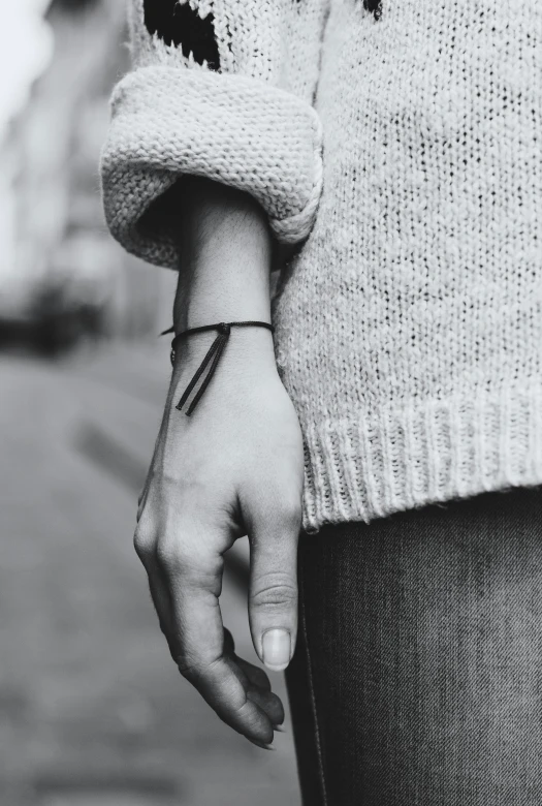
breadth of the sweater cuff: 8.8cm.
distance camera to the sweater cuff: 49.5cm.
